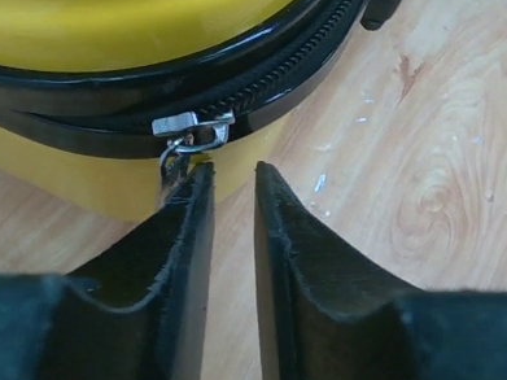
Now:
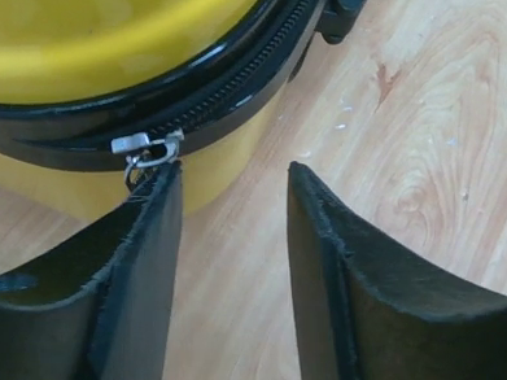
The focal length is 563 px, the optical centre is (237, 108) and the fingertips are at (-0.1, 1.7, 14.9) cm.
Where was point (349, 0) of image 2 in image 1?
out of view
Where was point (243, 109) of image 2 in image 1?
[295, 92]
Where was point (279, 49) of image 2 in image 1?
[336, 29]
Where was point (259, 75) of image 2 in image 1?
[316, 55]
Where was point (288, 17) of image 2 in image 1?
out of view
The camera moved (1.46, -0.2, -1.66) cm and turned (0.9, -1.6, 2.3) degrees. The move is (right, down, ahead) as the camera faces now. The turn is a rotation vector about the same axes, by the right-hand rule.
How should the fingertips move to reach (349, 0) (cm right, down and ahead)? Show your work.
Same point in image 1: out of view, so can't triangulate
Depth by eye ≈ 19.4 cm
Right of the camera = (x − centre x) × depth ÷ focal length = (349 − 237) × 19.4 ÷ 563 = 3.9 cm
Down from the camera = (y − centre y) × depth ÷ focal length = (0 − 108) × 19.4 ÷ 563 = -3.7 cm
From the fingertips = (right, down, depth) − fingertips = (3.9, -3.7, 19.4) − (-0.1, 1.7, 14.9) = (4.0, -5.4, 4.5) cm
Between the fingers? no
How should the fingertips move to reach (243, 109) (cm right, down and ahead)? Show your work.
Same point in image 1: (295, 92)
Lens distortion: small
Corrected for the turn = (295, 92) rotated by (-0.9, 1.6, -2.3) degrees = (310, 98)
Shift in x = 310 − 243 = 67 px
Pixels from centre = 310 − 237 = 73 px
Depth = (focal length × move right − pixels from centre × move ahead) ÷ shift = (563 × 1.46 − 73 × (-1.66)) ÷ 67 = (821.98 − (-121.18)) ÷ 67 = 943.16 ÷ 67 = 14.1 cm
Right of the camera = (x − centre x) × depth ÷ focal length = (243 − 237) × 14.1 ÷ 563 = 0.2 cm
Down from the camera = (y − centre y) × depth ÷ focal length = (109 − 108) × 14.1 ÷ 563 = 0.0 cm
From the fingertips = (right, down, depth) − fingertips = (0.2, 0.0, 14.1) − (-0.1, 1.7, 14.9) = (0.3, -1.7, -0.8) cm
Between the fingers? maybe
